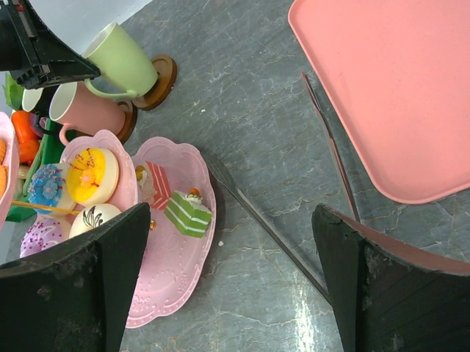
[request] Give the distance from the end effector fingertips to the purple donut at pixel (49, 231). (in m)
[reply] I'd put it at 0.269m.
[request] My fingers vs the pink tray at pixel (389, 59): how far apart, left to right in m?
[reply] Maybe 0.166m to the right.
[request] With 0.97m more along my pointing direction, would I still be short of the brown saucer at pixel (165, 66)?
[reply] no
